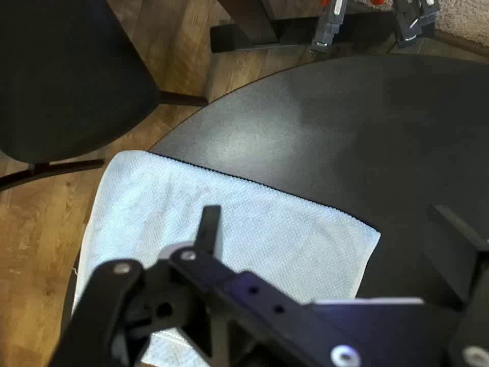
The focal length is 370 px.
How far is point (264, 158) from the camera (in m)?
0.539
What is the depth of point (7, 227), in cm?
151.3
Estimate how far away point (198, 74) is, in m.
1.286
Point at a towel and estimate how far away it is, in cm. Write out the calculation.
Pixel: (294, 240)
Opposite edges: (87, 225), (372, 228)
Size in pixels = √((372 − 87)² + (228 − 225)²) = 285 px
Real size ≈ 43.0 cm
Depth = focal length × real size / size in pixels = 370 × 43.0 / 285 = 55.8 cm
